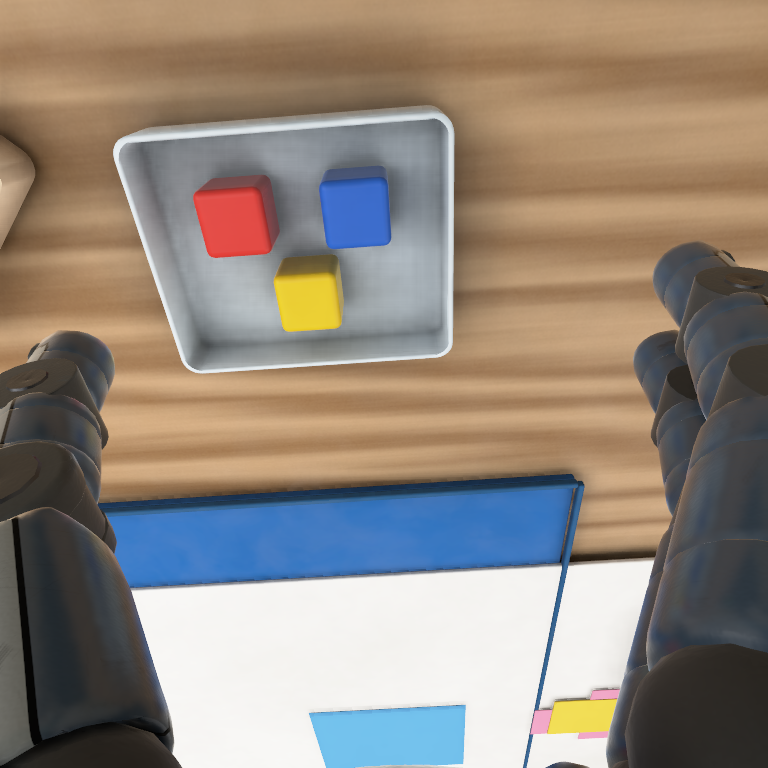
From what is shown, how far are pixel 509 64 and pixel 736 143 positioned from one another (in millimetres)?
131

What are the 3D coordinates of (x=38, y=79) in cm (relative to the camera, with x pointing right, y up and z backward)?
(-17.0, 15.0, -25.2)

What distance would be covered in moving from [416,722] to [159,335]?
0.54m

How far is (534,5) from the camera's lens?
0.784ft

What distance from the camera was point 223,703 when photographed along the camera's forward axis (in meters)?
0.57

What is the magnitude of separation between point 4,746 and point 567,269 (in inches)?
12.57

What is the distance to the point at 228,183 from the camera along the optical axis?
258mm

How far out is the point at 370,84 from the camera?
0.26 meters

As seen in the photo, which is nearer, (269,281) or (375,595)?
(269,281)

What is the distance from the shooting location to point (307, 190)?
0.28 meters

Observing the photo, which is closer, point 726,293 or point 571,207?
point 726,293

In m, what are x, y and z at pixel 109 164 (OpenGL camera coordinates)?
(-0.147, 0.117, -0.274)

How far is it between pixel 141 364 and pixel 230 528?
15.8 centimetres

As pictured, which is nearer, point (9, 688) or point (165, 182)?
point (9, 688)

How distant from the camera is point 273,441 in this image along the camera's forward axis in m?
0.38

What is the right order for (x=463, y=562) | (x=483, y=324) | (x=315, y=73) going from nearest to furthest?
(x=315, y=73)
(x=483, y=324)
(x=463, y=562)

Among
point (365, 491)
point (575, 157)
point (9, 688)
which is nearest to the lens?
point (9, 688)

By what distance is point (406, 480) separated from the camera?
1.334 ft

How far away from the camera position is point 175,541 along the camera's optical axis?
43.0cm

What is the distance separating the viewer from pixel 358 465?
0.40m

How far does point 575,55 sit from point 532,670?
556mm

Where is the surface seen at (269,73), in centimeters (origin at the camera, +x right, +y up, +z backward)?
(-5.6, 15.3, -25.2)

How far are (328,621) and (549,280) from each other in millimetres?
373
